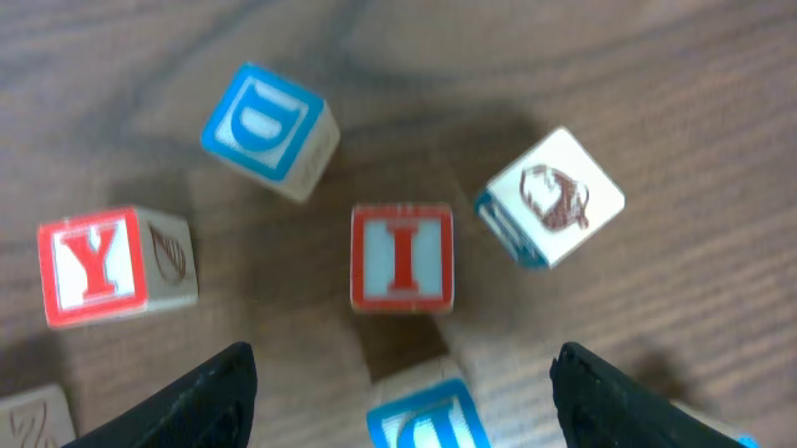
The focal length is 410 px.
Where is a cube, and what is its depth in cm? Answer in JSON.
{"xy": [552, 198], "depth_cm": 11.8}
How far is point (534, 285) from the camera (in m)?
0.14
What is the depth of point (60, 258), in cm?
11.6
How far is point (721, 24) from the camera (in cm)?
16.0
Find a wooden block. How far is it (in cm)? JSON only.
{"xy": [37, 427], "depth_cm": 12.8}
